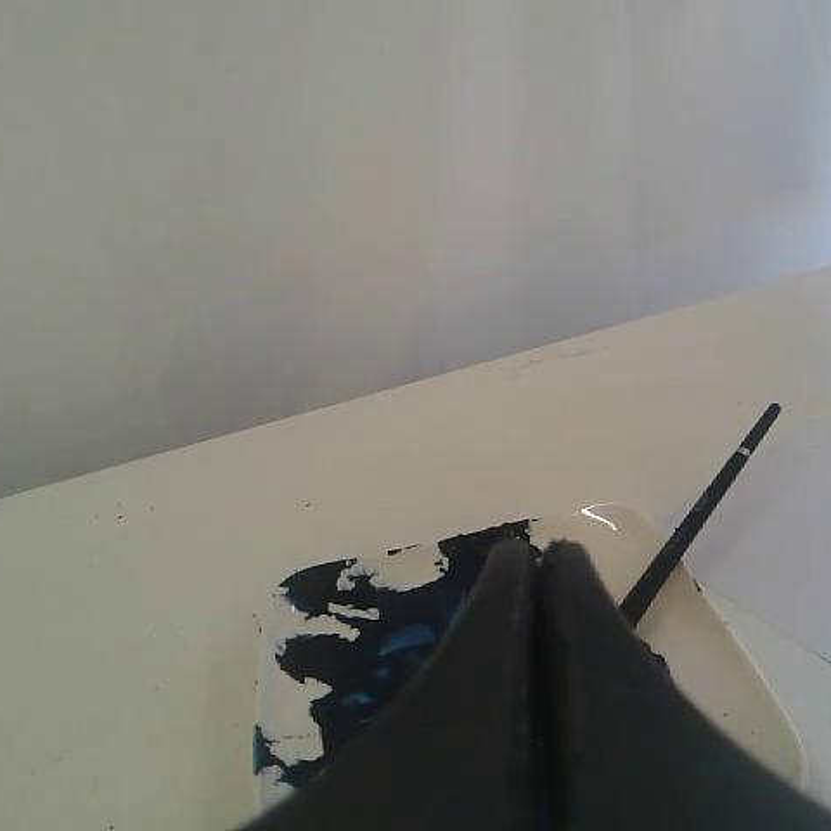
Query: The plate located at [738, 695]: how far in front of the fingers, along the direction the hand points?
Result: 23.2 centimeters
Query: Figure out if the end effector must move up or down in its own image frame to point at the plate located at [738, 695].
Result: down
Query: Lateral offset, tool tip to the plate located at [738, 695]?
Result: right by 9.9 centimeters
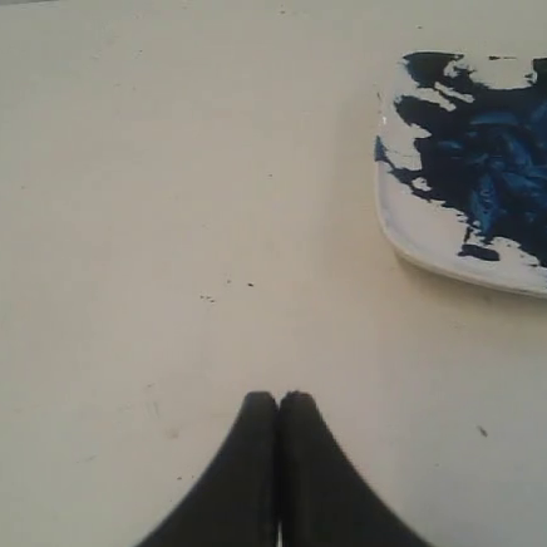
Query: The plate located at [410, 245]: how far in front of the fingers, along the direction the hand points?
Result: 18.9 centimeters
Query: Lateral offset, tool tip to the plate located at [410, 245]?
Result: right by 6.7 centimeters
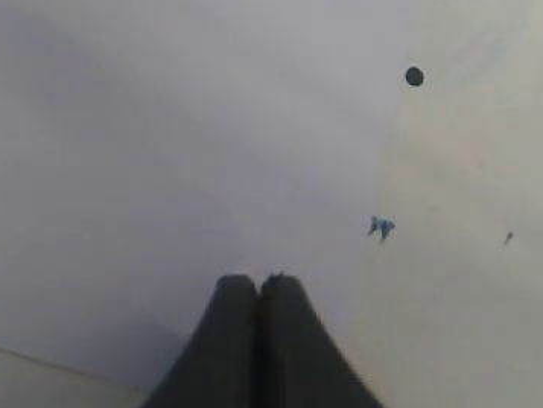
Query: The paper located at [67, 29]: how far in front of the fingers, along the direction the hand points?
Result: 2.6 centimeters
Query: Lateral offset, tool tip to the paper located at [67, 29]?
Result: left by 3.3 centimeters
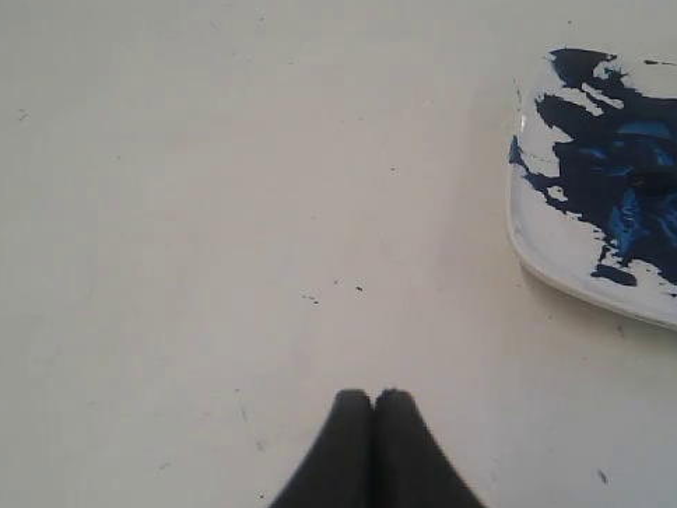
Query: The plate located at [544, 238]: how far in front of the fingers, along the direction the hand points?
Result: 21.7 centimeters
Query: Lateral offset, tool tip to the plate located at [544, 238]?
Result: right by 8.6 centimeters
